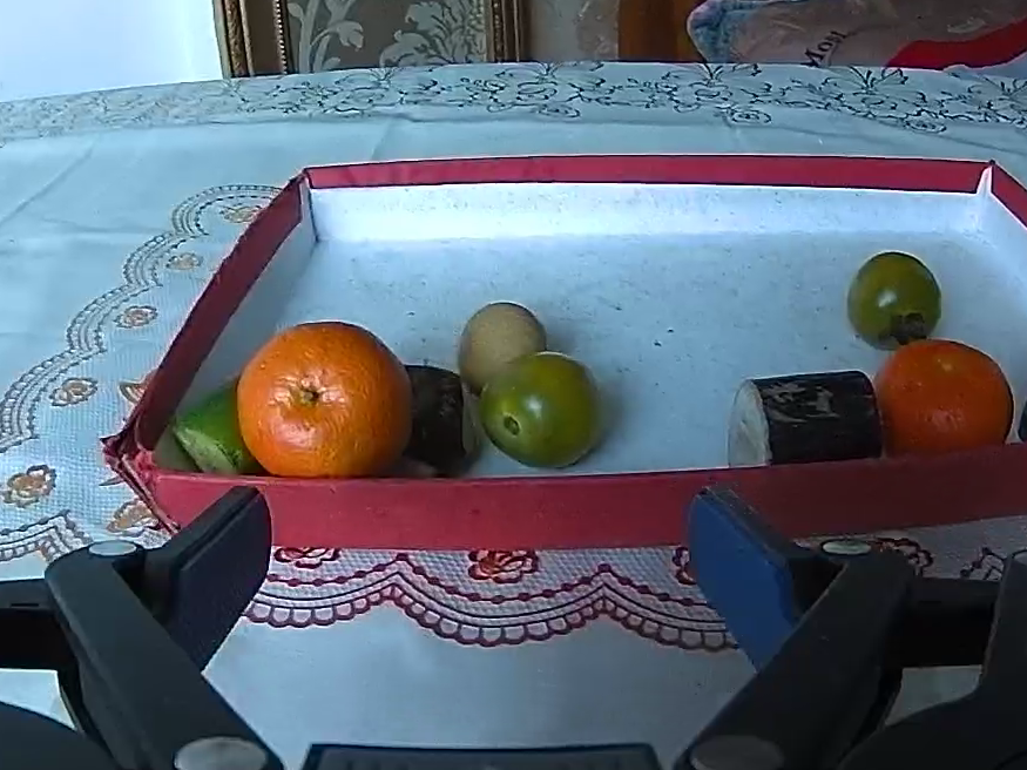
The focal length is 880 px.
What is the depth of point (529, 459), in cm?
23.8
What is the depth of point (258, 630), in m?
0.199
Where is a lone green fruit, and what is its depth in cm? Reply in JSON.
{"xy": [893, 297], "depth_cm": 27.2}
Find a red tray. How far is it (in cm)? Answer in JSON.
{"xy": [668, 514], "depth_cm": 21.0}
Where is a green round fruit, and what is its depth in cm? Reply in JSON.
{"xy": [541, 409], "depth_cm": 23.5}
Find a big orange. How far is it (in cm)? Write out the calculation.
Location: (324, 400)
Endpoints: (235, 400), (410, 400)
Size in the image = 410 - 235 = 175 px
True size ≈ 4.3 cm
Depth = focal length · true size / size in the image = 880 · 4.3 / 175 = 21.6 cm
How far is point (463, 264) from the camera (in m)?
0.358
